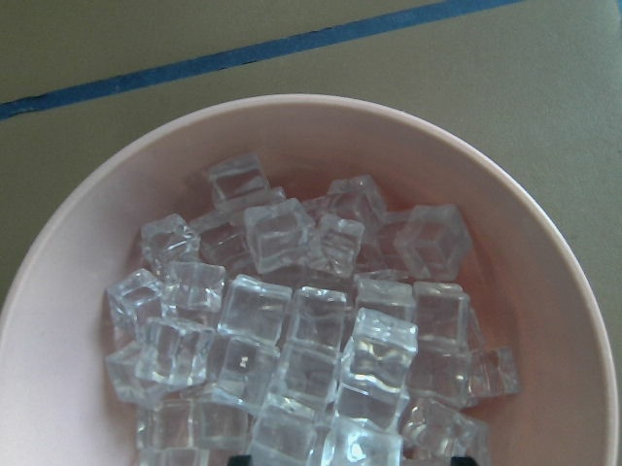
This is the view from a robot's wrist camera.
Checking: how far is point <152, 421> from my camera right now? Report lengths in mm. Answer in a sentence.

I'd estimate 192 mm.

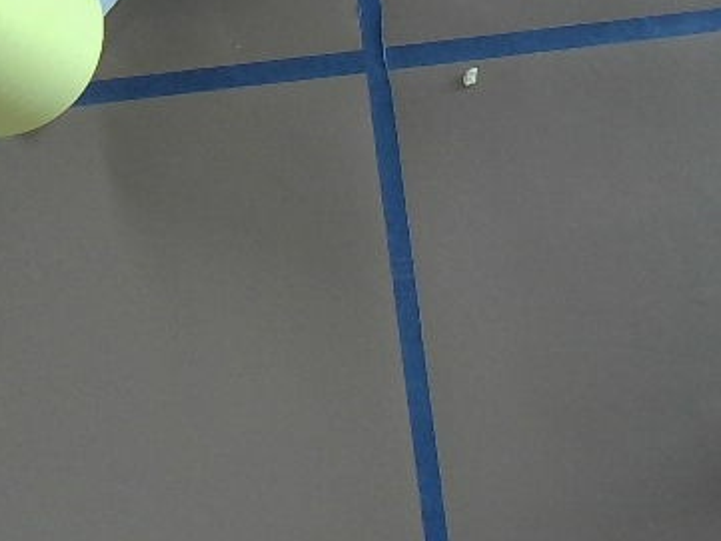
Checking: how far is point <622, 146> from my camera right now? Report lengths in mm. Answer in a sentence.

I'd estimate 387 mm.

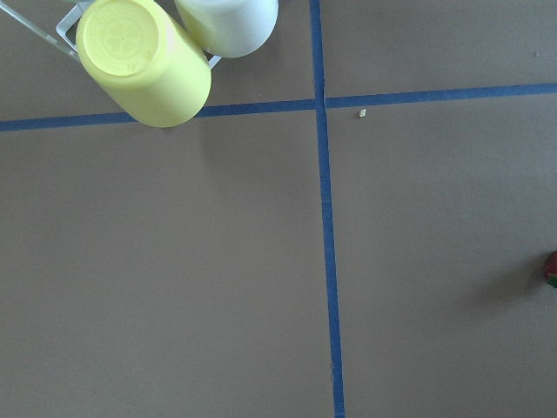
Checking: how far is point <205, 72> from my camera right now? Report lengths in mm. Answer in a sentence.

I'd estimate 292 mm.

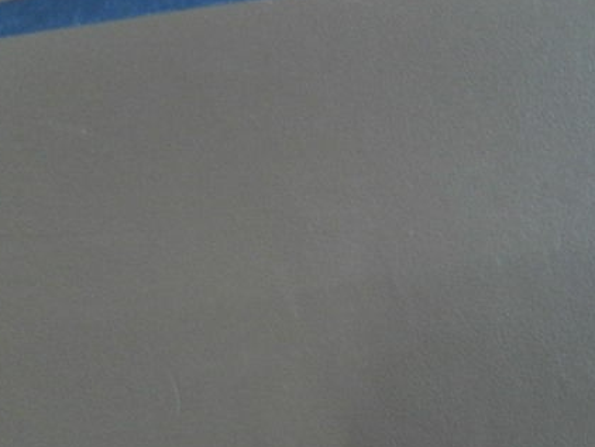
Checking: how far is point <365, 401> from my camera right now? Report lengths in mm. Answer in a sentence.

I'd estimate 158 mm.

